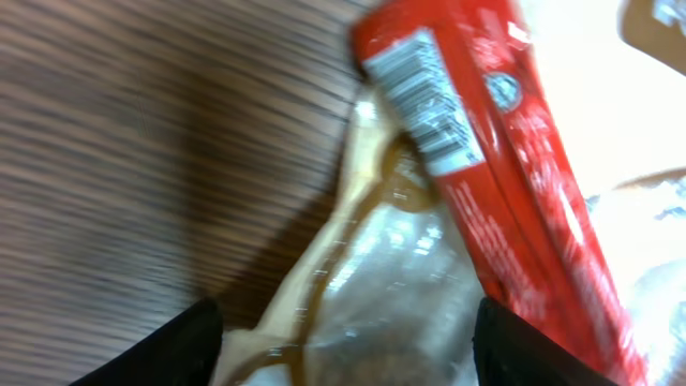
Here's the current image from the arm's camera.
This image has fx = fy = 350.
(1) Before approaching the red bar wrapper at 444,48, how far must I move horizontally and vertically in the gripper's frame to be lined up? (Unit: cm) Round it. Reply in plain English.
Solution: In gripper coordinates, pointing the fingers straight at the red bar wrapper at 444,48 calls for a shift of 2 centimeters right and 7 centimeters up.
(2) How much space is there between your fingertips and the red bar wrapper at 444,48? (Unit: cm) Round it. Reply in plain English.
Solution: The Euclidean distance from the gripper fingertips to the red bar wrapper at 444,48 is 7 centimeters.
